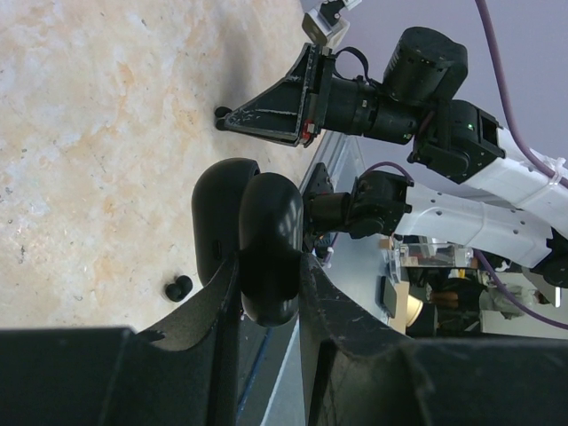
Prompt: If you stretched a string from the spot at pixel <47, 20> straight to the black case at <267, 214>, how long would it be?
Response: Roughly 24.7 cm.

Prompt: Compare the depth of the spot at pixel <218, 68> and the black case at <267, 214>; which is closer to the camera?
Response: It looks like the black case at <267, 214> is nearer.

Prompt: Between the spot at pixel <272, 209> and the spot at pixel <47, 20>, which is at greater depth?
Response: The spot at pixel <47, 20> sits farther back.

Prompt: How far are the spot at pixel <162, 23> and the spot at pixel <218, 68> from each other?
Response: Looks like 8.6 cm.

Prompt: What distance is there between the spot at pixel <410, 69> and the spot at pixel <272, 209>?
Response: Somewhere around 30.1 cm.

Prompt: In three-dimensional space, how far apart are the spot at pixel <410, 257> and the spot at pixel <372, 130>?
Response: ~79.3 cm

